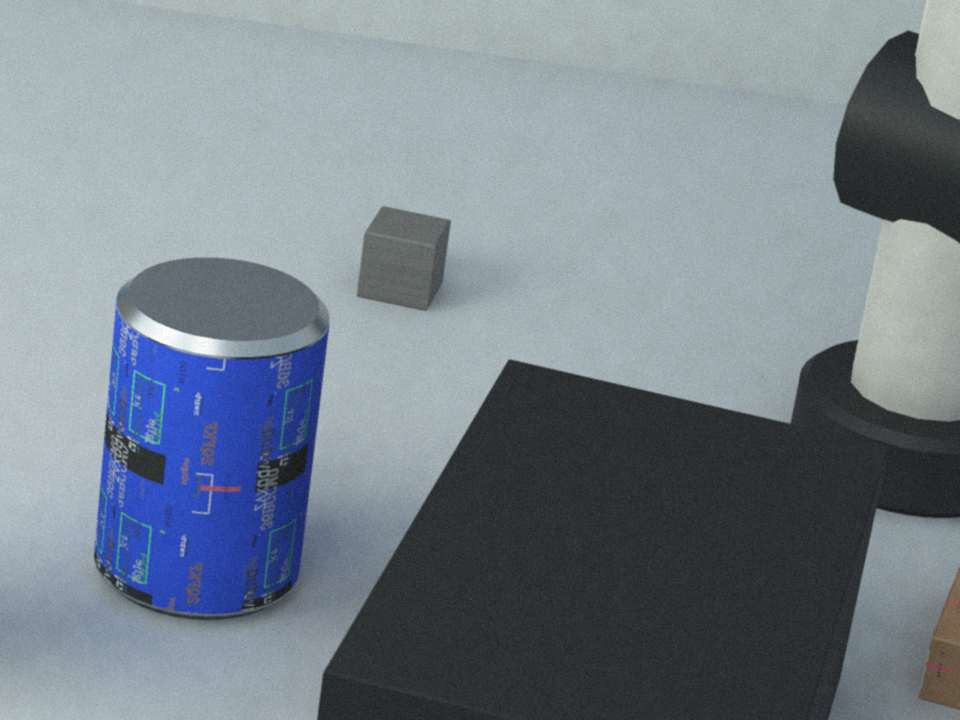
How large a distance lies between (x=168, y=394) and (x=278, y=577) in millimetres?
87

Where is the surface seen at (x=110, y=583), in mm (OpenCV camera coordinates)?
(-130, 79, 1092)

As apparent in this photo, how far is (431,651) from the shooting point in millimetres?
907

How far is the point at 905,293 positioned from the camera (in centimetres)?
121.0

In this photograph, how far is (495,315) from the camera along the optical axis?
4.410 ft

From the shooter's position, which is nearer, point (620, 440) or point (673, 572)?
point (673, 572)

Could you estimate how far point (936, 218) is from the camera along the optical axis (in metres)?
1.187

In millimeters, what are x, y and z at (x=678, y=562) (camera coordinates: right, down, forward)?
(62, 64, 974)

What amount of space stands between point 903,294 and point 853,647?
0.157 meters

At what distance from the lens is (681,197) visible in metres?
1.491

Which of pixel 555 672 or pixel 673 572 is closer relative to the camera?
pixel 555 672

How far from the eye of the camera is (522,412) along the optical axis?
1.053 meters

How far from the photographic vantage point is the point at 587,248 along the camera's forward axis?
55.98 inches

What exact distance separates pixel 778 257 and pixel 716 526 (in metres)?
0.459

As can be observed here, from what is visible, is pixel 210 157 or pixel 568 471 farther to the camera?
pixel 210 157

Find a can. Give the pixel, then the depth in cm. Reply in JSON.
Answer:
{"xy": [209, 436], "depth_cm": 105.1}

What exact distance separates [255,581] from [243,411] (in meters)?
0.070

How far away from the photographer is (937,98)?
1177mm
